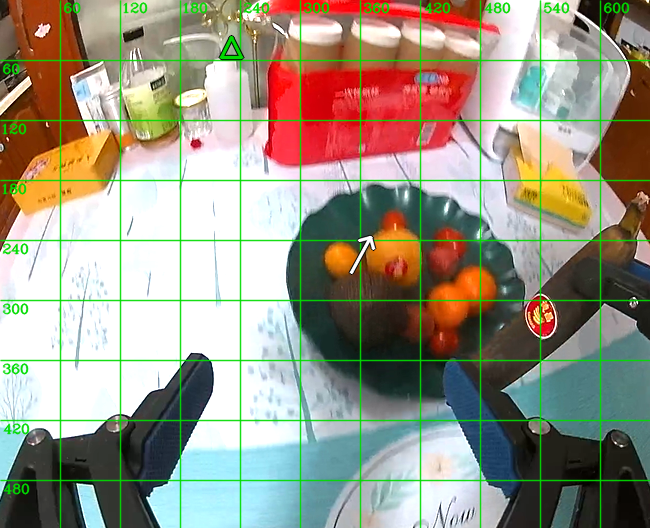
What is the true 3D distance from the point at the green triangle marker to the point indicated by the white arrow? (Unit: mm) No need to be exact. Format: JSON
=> {"value_mm": 413}
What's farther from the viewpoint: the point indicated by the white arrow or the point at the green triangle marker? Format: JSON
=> {"value": "point at the green triangle marker"}
